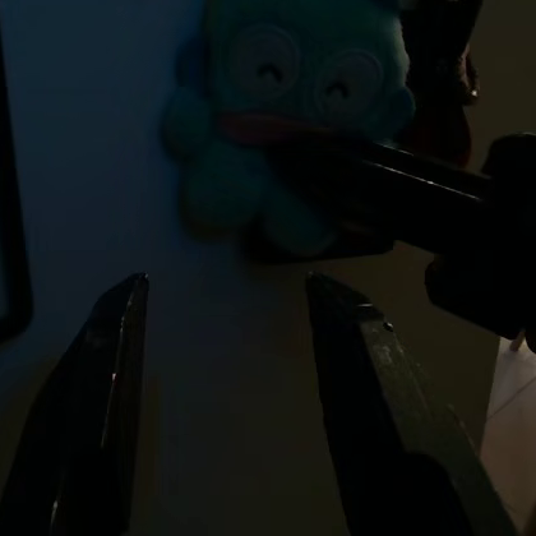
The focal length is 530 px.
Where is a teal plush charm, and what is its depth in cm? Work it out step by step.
Pixel: (300, 45)
Edge pixels: (180, 63), (405, 126)
Span in pixels = sqrt((405 - 180)^2 + (126 - 63)^2) = 234 px
Real span: about 8.4 cm
Distance = focal length * real span / span in pixels = 530 * 8.4 / 234 = 19.0 cm
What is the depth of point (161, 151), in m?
0.195
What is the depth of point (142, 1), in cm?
17.4
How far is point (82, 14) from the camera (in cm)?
16.2
